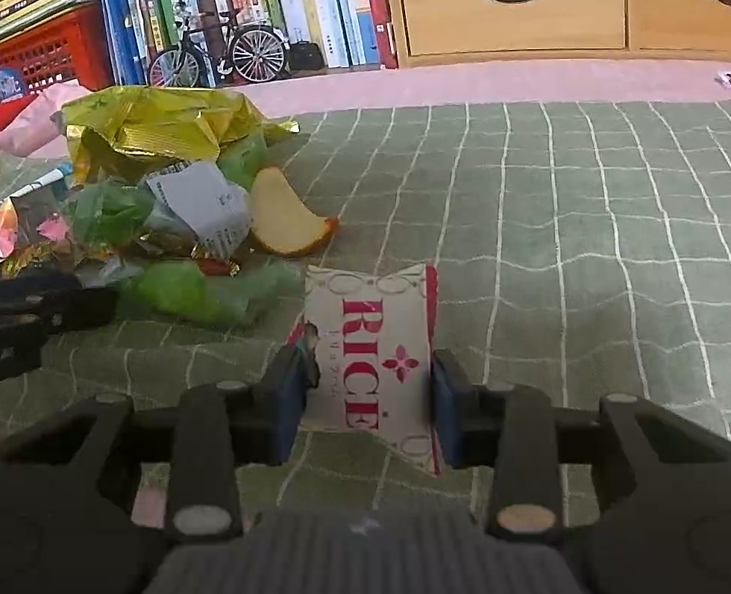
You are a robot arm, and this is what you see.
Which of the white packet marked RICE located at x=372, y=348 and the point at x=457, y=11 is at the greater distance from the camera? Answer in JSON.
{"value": "point at x=457, y=11"}
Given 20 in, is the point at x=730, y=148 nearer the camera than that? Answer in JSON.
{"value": true}
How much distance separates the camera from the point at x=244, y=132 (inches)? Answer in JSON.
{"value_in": 12.3}
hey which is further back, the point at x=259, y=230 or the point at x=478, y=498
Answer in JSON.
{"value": "point at x=259, y=230"}
